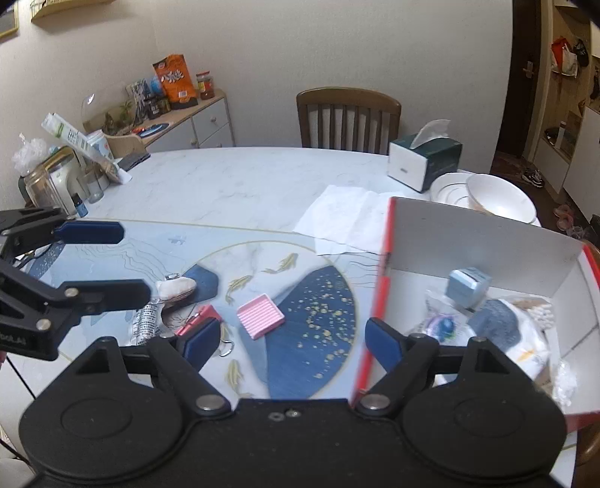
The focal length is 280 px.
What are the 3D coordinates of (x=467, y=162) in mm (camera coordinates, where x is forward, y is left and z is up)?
(1074, -811, 440)

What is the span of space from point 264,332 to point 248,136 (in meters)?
1.228

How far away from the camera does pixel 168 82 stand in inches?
37.44

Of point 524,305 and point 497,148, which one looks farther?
point 497,148

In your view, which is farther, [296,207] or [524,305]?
[296,207]

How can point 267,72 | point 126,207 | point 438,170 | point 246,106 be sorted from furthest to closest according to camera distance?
1. point 246,106
2. point 267,72
3. point 126,207
4. point 438,170

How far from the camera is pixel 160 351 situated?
0.255 feet

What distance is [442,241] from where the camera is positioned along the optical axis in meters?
0.288

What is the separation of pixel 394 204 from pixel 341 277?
0.118m

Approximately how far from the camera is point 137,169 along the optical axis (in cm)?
66.7

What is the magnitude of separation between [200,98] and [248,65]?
27.1 centimetres

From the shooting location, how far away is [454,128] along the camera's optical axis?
985mm

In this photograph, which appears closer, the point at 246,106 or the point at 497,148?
the point at 246,106

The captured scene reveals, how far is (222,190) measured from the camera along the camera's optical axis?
1.715ft

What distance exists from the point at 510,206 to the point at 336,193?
0.960ft

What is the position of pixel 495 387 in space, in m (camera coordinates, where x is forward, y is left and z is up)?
(0.050, -0.049, -0.032)

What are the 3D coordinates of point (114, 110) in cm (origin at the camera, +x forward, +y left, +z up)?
(80.1, 69.4, 56.2)

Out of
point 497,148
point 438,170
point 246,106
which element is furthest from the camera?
point 497,148

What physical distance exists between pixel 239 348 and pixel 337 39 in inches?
45.28

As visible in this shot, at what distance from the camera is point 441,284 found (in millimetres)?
318

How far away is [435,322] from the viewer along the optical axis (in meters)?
0.233

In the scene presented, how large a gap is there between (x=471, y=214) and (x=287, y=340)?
0.242 m

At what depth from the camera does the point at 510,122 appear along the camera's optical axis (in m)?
1.938
